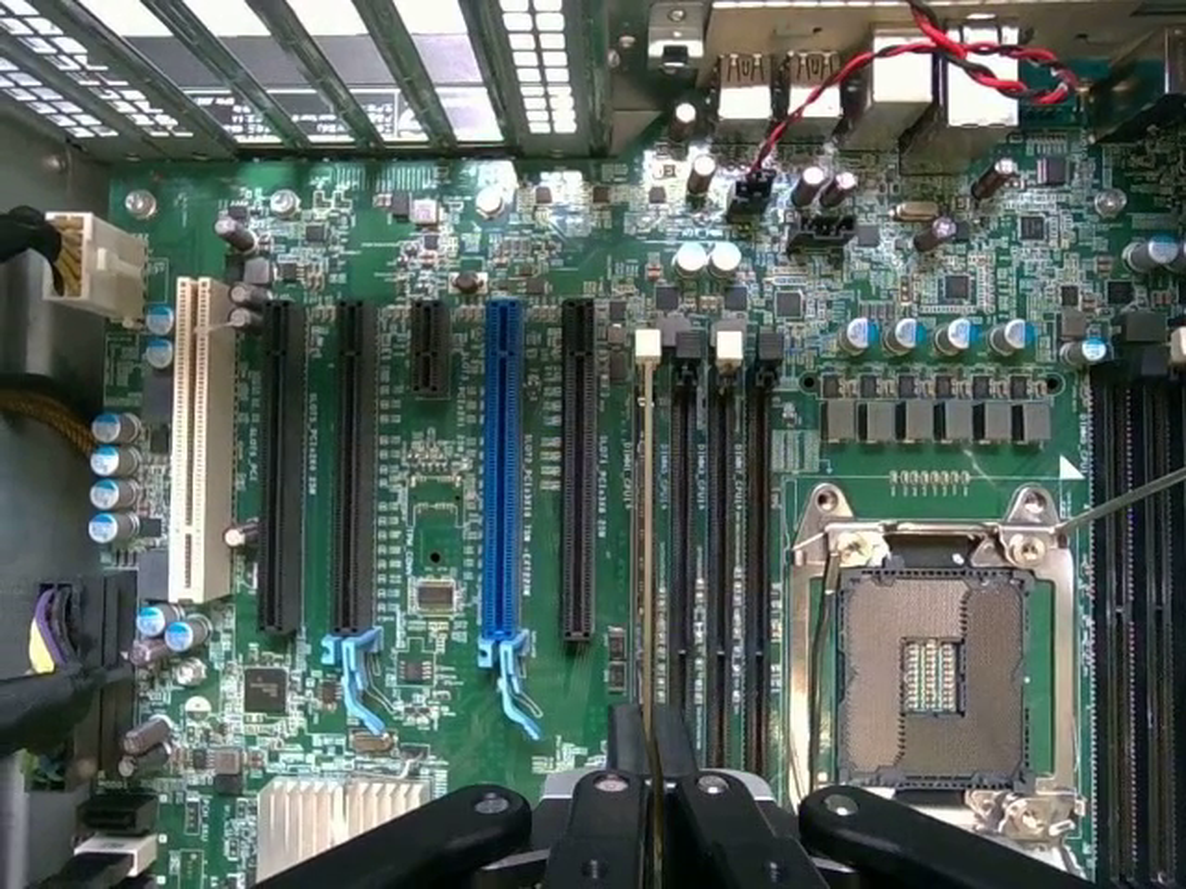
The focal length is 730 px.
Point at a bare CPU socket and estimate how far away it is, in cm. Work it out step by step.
Position in the image: (931, 669)
Endpoints: (930, 786), (935, 572)
Apparent size = √((935 − 930)² + (786 − 572)²) = 214 px
Actual size ≈ 5.8 cm
Distance = focal length × actual size / apparent size = 730 × 5.8 / 214 = 19.8 cm
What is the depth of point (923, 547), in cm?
19.8
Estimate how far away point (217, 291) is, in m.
0.194
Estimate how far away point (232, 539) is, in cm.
19.4
